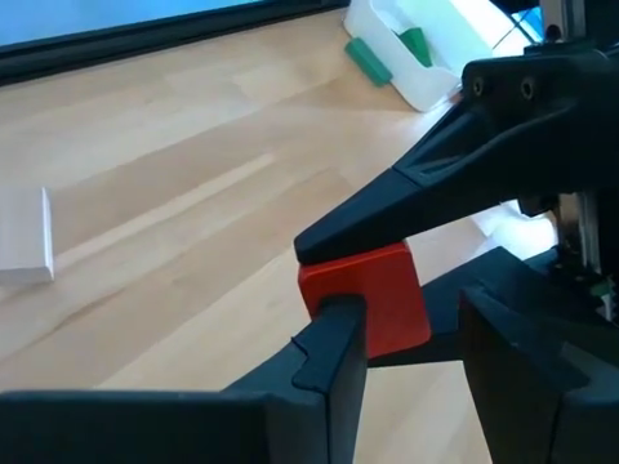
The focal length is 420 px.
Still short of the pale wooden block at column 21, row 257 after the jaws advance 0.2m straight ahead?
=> no
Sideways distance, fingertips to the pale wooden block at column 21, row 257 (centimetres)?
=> Approximately 23.3cm left.
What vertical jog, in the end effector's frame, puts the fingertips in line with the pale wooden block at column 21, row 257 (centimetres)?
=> Shift 4.8cm down.
